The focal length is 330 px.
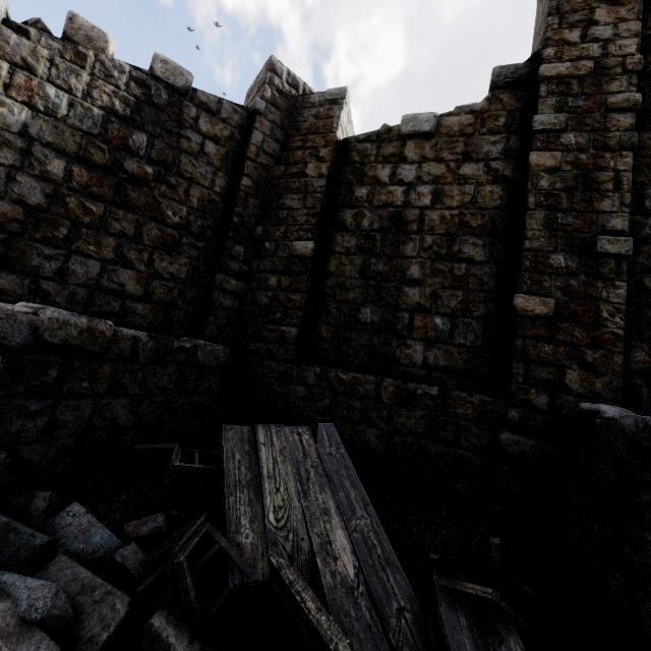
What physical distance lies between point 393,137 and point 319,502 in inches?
253

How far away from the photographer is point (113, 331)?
12.3 feet

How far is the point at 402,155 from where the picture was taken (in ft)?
20.5

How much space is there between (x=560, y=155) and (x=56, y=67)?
7.80 metres

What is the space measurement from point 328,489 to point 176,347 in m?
2.84

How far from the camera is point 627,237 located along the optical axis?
14.8 feet

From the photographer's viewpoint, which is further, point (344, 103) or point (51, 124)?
point (344, 103)

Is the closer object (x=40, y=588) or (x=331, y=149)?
(x=40, y=588)

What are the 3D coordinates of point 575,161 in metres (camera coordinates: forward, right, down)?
(4.94, 3.79, -2.49)

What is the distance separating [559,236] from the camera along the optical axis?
481 centimetres

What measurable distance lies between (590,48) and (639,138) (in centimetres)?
169

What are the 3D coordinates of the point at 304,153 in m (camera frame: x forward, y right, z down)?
(6.60, -0.42, -3.50)

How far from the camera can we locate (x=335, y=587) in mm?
2607

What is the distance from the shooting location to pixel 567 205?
4.86 m

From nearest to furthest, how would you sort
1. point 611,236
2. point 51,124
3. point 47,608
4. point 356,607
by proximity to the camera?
1. point 47,608
2. point 356,607
3. point 611,236
4. point 51,124

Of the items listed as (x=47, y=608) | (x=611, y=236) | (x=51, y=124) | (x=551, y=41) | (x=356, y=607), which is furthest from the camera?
(x=551, y=41)

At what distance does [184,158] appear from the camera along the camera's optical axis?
6000mm

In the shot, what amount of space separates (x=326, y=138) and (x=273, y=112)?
1286 millimetres

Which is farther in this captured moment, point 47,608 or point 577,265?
point 577,265

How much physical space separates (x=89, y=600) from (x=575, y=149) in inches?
297

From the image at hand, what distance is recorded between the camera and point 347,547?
2934mm

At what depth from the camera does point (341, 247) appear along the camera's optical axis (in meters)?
6.26

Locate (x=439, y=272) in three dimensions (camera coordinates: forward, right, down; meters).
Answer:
(5.59, 1.97, -0.92)
